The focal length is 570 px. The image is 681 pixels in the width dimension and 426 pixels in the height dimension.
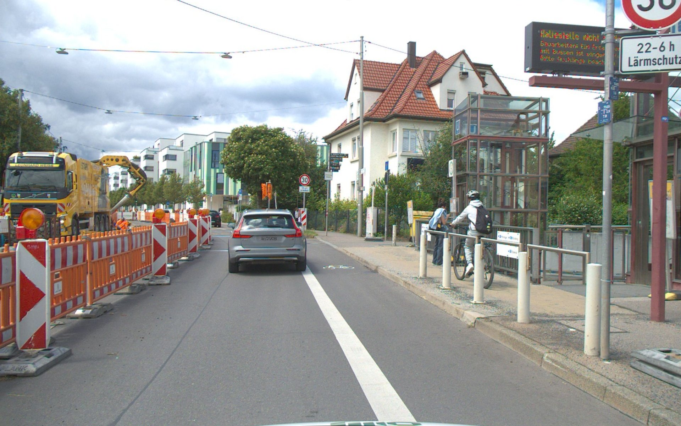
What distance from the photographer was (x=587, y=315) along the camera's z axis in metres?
7.36

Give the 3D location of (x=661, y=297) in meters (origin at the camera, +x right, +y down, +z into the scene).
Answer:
(4.81, 1.27, 8.73)

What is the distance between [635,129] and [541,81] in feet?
108

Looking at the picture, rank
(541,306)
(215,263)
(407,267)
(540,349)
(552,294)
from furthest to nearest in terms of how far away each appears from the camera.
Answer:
(215,263) > (407,267) > (552,294) > (541,306) > (540,349)

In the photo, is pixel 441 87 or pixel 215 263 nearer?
pixel 215 263

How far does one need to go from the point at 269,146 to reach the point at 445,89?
1285 centimetres

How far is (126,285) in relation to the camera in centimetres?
988

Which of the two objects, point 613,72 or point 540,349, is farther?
point 540,349

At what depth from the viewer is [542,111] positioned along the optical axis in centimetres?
2004

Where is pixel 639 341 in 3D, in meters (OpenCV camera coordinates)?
(3.07, 1.31, 6.00)

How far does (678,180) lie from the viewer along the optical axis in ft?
31.1

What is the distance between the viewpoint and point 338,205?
3872cm

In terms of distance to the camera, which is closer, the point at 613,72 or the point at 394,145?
the point at 613,72

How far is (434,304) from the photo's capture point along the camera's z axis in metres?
8.92

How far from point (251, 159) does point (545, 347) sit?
35.1 m

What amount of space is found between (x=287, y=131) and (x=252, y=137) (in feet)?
10.0

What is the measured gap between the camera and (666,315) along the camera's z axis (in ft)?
22.9

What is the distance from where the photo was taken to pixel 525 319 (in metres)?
6.92

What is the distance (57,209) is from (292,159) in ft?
64.3

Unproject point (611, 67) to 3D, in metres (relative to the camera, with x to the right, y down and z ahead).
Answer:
(3.02, -1.53, 6.50)

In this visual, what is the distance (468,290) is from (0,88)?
158 feet

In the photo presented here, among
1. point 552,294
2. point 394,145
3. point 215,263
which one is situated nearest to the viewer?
point 552,294

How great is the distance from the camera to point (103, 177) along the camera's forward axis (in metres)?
30.6
